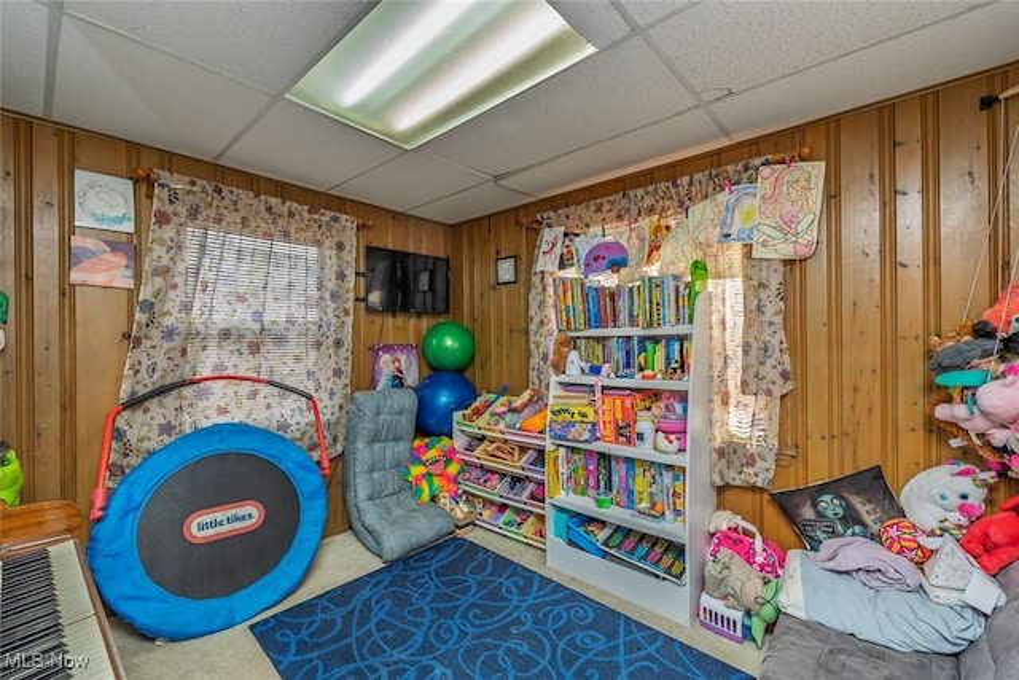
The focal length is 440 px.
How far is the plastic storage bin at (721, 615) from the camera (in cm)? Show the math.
Opposite edges: (698, 607), (744, 629)
True size ~ 23.6 cm
Apparent size = sqrt((744 - 698)**2 + (629 - 607)**2) = 51 px
Depth = focal length * true size / apparent size = 440 * 23.6 / 51 = 203.6 cm
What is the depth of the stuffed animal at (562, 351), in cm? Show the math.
Opposite edges: (565, 332), (556, 375)
True size ~ 27.2 cm
Apparent size = sqrt((565 - 556)**2 + (375 - 332)**2) = 44 px
Depth = focal length * true size / apparent size = 440 * 27.2 / 44 = 272.0 cm
